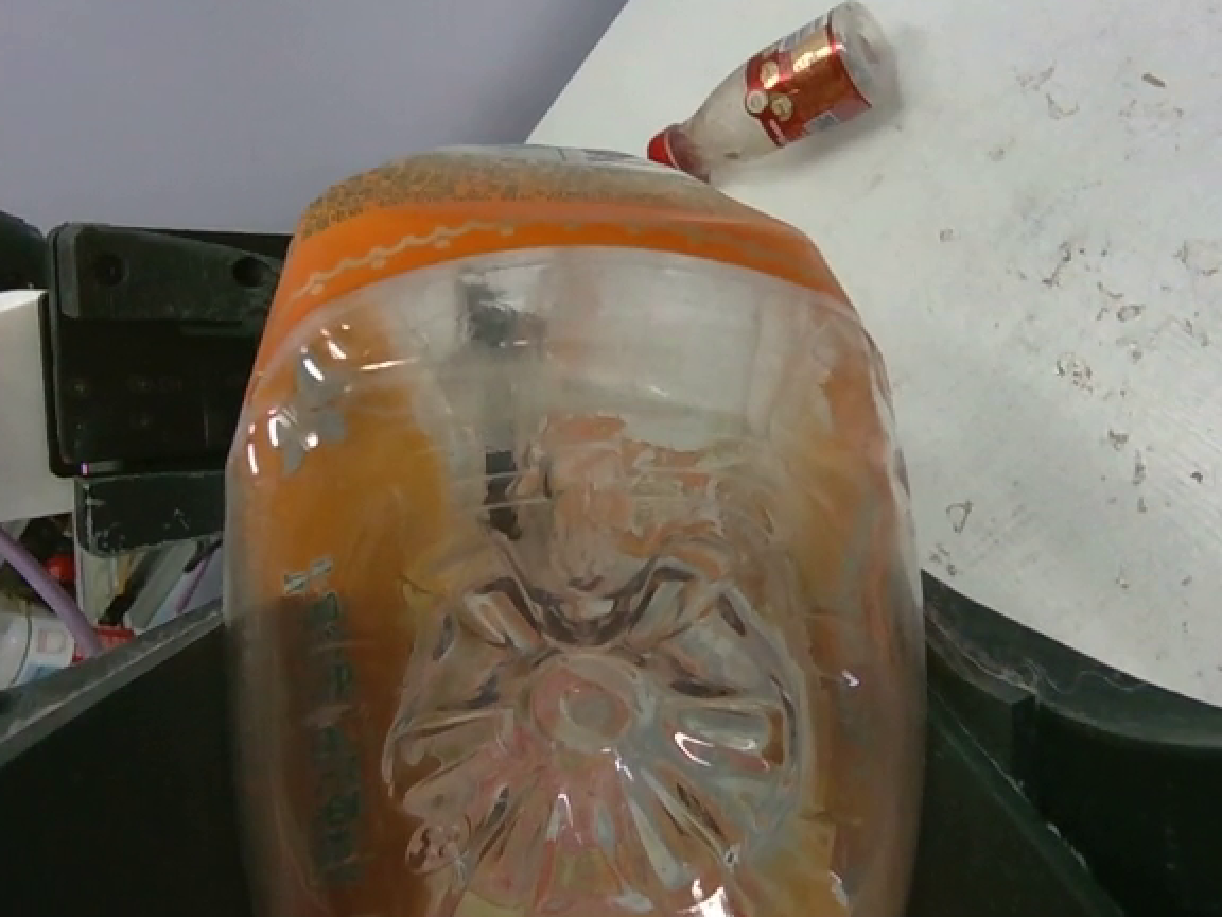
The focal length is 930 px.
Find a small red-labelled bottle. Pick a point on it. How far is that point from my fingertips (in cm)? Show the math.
Where the fingertips would meet: pixel (606, 534), depth ~ 14.9 cm
Small red-labelled bottle: pixel (815, 77), depth ~ 48.1 cm
Forward = object depth - fingertip depth = 48.1 - 14.9 = 33.2 cm
Right of the fingertips ~ 10.3 cm
Down from the fingertips ~ -19.8 cm
Total distance = sqrt(forward**2 + right**2 + down**2) = sqrt(33.2**2 + 10.3**2 + (-19.8)**2) = 40.0 cm
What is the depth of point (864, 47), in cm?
48.1
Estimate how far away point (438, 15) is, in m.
0.678
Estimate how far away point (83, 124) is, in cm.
61.7
